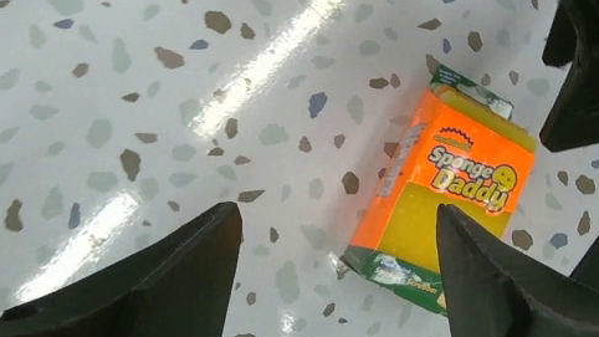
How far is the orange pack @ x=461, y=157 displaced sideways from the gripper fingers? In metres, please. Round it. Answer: 0.07 right
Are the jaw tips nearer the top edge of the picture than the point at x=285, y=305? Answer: yes
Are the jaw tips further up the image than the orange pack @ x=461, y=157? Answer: no
